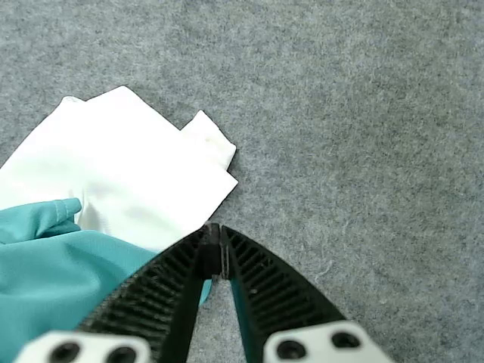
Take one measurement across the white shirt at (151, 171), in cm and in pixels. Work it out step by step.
Physical span ≈ 14.1 cm
Opposite edges: (26, 137), (228, 193)
Span in pixels = √((228 − 26)² + (193 − 137)²) = 210 px
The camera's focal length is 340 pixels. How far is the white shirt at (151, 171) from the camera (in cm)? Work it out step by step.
Distance = focal length × physical span / span in pixels = 340 × 14.1 / 210 = 22.8 cm
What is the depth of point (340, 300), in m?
0.25
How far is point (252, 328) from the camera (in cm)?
8.1
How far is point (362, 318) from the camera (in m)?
0.25
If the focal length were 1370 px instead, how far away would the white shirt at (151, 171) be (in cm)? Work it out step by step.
Distance = focal length × physical span / span in pixels = 1370 × 14.1 / 210 = 92.0 cm
